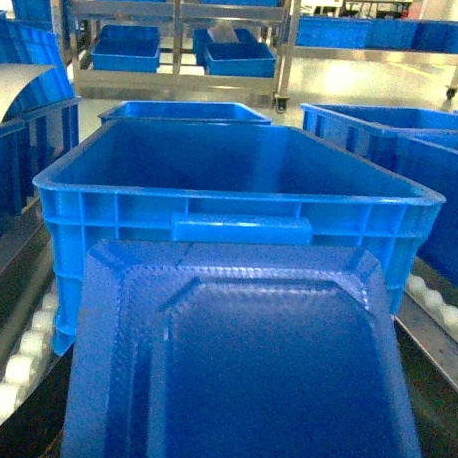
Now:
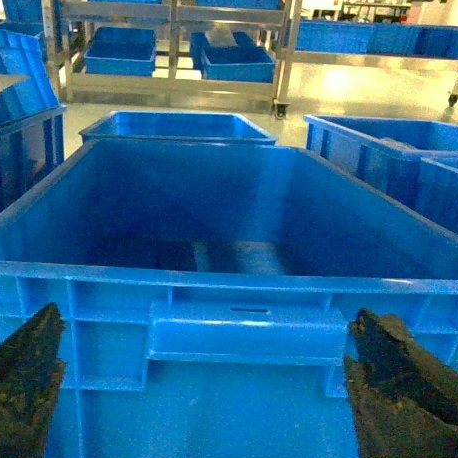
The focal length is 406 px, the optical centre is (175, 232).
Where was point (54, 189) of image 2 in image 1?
[88, 151]
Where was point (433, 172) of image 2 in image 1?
[407, 145]
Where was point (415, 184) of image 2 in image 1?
[394, 157]
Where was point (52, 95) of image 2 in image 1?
[68, 86]
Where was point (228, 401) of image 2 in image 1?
hidden
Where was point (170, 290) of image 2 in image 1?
[187, 202]
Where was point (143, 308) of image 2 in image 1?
[167, 218]
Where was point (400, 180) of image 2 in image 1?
[381, 155]
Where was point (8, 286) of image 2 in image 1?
[71, 200]
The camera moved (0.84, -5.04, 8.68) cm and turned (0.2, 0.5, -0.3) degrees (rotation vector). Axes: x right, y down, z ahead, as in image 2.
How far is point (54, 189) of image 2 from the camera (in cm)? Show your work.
In image 1: (88, 151)
Lens distortion: small
Without the rotation = (88, 151) rotated by (-0.2, -0.5, 0.3) degrees = (85, 152)
Disparity in y = 152 − 189 = -37 px
Pixels from centre = 152 − 232 = -80 px
Depth = (focal length × move down − pixels from centre × move ahead) / disparity = (406 × (-5.04) − (-80) × 8.68) / (-37) = (-2046.24 − (-694.4)) / (-37) = -1351.84 / (-37) = 36.5 cm
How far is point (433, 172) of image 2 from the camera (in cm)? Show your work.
In image 1: (407, 145)
Lens distortion: small
Without the rotation = (407, 145) rotated by (-0.2, -0.5, 0.3) degrees = (403, 148)
Disparity in x = 403 − 433 = -30 px
Pixels from centre = 403 − 175 = 228 px
Depth = (focal length × move right − pixels from centre × move ahead) / disparity = (406 × 0.84 − 228 × 8.68) / (-30) = (341.04 − 1979.04) / (-30) = -1638 / (-30) = 54.6 cm
